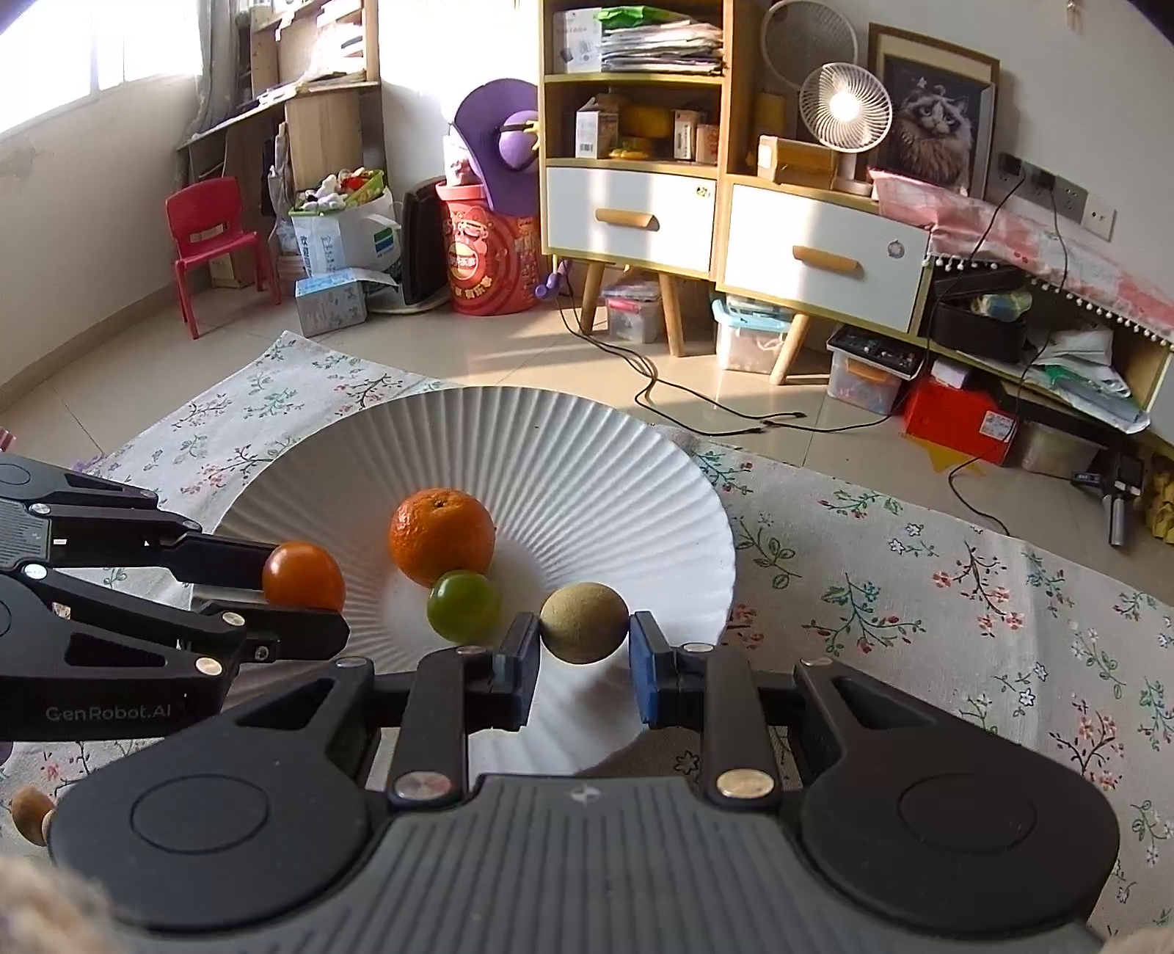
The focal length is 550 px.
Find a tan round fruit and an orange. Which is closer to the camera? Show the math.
Tan round fruit: at (585, 617), depth ≈ 14.7 cm
Orange: at (442, 531), depth ≈ 20.2 cm
Compare the depths: 14.7 < 20.2
Closer: tan round fruit
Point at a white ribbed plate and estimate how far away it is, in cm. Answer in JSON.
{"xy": [585, 492], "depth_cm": 24.0}
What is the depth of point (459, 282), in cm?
126.8
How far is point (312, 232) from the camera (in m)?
1.28
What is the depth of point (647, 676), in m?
0.11
